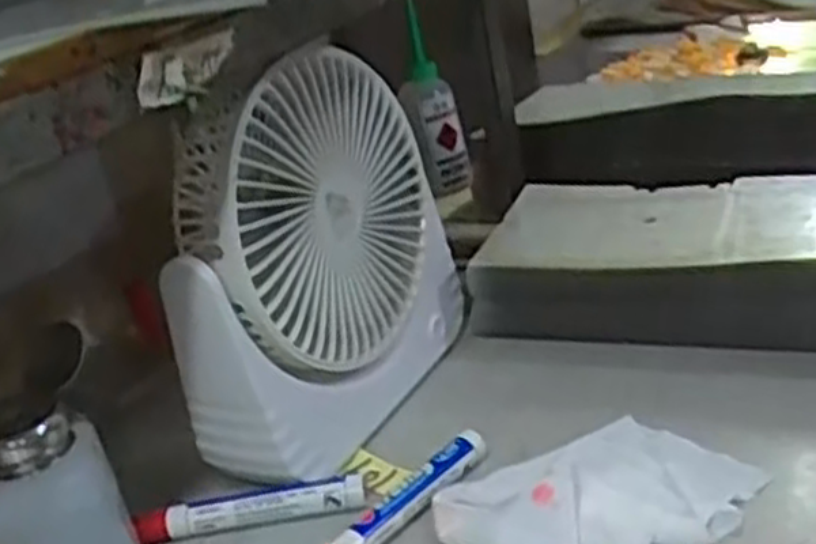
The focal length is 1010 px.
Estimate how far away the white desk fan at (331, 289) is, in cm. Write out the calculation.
Endpoints: (311, 41), (311, 478)
Physical size ≈ 23.2 cm
Size in the image = 478 - 41 = 437 px
Distance from the camera = focal length · physical size / size in the image = 1010 · 23.2 / 437 = 53.6 cm
